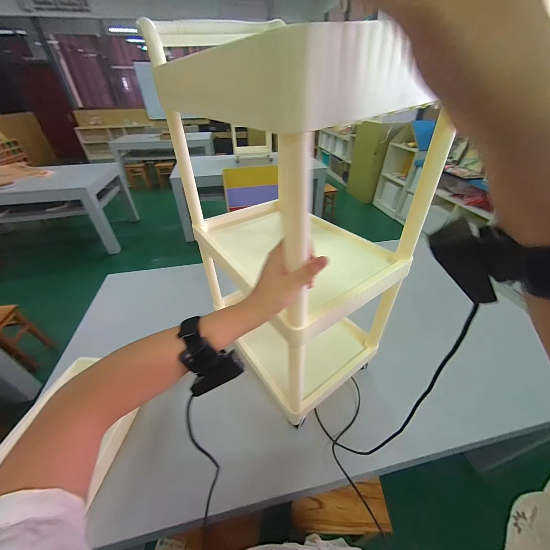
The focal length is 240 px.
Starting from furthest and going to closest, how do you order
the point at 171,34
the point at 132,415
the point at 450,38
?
the point at 132,415 → the point at 171,34 → the point at 450,38

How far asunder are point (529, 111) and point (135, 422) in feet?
2.899

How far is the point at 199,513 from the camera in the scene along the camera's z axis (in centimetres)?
48.4

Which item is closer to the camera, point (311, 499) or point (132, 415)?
point (132, 415)

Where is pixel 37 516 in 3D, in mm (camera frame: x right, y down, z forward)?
(-159, 162, 159)

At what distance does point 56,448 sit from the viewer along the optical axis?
0.678 feet

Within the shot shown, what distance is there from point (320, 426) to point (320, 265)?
1.834 feet

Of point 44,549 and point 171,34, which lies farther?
point 171,34

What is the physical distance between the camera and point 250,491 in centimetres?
53.3

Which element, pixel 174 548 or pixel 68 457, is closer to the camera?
pixel 68 457

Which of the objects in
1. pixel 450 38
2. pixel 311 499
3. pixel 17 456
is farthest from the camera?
pixel 311 499

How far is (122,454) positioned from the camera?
0.608 meters

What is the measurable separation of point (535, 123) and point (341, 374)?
0.631 meters

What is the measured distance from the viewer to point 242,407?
0.618 metres

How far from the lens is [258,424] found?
2.002 feet

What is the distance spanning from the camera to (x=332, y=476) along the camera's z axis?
0.574 metres

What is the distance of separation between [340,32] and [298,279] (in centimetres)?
22.1

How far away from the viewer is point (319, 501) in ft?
2.640

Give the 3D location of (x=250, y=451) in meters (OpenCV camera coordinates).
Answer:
(-0.060, 0.431, 0.578)

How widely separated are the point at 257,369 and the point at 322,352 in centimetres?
20.7

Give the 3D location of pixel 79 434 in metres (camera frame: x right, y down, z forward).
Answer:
(-0.180, 0.147, 0.217)

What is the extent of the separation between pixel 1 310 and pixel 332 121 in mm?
2169

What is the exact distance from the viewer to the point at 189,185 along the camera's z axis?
1.965ft
